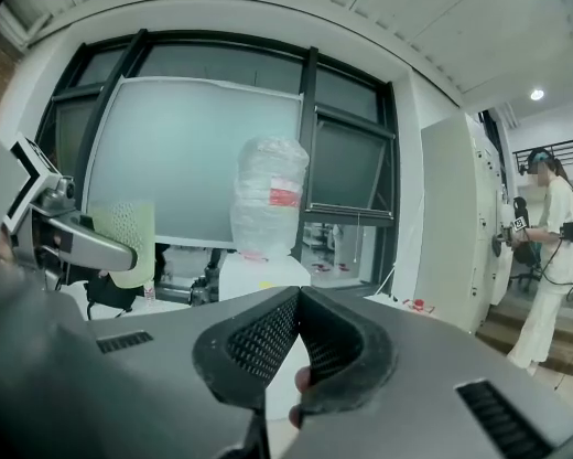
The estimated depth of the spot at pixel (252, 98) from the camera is 1.050 meters.
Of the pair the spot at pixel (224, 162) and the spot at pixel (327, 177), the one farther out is the spot at pixel (327, 177).
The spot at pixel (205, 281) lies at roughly 0.971 meters from the camera.
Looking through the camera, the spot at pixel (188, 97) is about 0.947 meters away.
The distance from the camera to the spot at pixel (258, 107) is 1.070 meters.
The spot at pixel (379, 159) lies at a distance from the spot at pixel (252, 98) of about 1.290 meters.
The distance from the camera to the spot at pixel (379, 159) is 1.390 meters.
